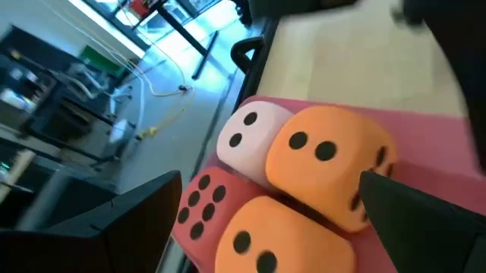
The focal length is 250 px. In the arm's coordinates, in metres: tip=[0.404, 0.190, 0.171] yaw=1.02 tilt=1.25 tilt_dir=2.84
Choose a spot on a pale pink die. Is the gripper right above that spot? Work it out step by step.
Pale pink die: pixel (247, 140)
Where the gripper would land: (352, 255)
Offset right in the picture ≈ -0.053 m
Offset up in the picture ≈ 0.108 m
Picture right, in the arm's axes = (cos(yaw), sin(yaw)) = (cos(1.02), sin(1.02)) = (0.523, 0.852)
Picture up, in the arm's axes = (-sin(yaw), cos(yaw)) = (-0.852, 0.523)
Move = offset right × picture right + offset up × picture up = -0.053 × (0.523, 0.852) + 0.108 × (-0.852, 0.523) = (-0.120, 0.011) m
Goal = tip + move = (0.404, 0.190) + (-0.120, 0.011) = (0.284, 0.201) m
Distance to move = √((-0.120)² + 0.011²) = 0.121 m
Lined up (within 0.02 m)? 0.121 ≥ 0.02, so no
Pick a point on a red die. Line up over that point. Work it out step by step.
Red die: pixel (205, 208)
Where the gripper would land: (352, 255)
Offset right in the picture ≈ -0.108 m
Offset up in the picture ≈ 0.055 m
Picture right, in the arm's axes = (cos(yaw), sin(yaw)) = (cos(1.02), sin(1.02)) = (0.523, 0.852)
Picture up, in the arm's axes = (-sin(yaw), cos(yaw)) = (-0.852, 0.523)
Move = offset right × picture right + offset up × picture up = -0.108 × (0.523, 0.852) + 0.055 × (-0.852, 0.523) = (-0.103, -0.063) m
Goal = tip + move = (0.404, 0.190) + (-0.103, -0.063) = (0.301, 0.127) m
Distance to move = √((-0.103)² + (-0.063)²) = 0.121 m
Lined up already (within 0.02 m)? 0.121 ≥ 0.02, so no
